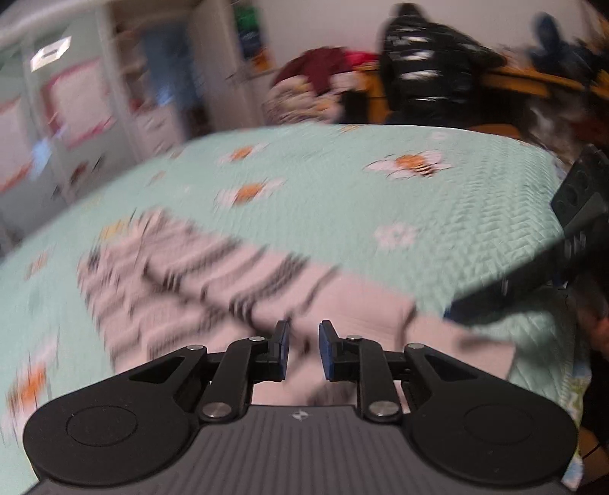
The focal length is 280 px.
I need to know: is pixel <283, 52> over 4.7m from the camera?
no

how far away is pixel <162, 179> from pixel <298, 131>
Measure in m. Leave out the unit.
0.499

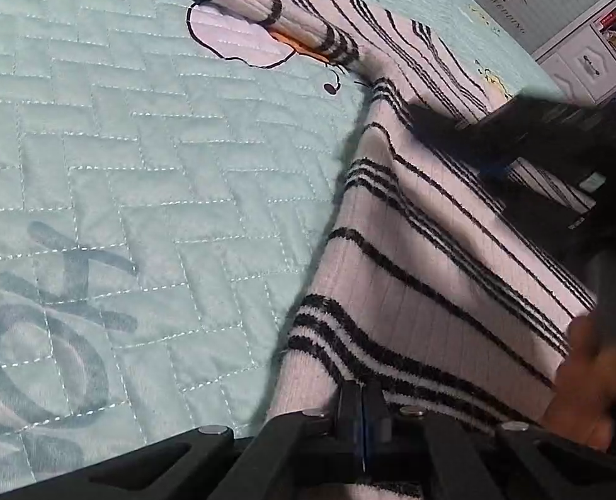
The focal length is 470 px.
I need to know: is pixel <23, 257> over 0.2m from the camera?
no

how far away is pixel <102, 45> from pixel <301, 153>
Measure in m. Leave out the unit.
0.103

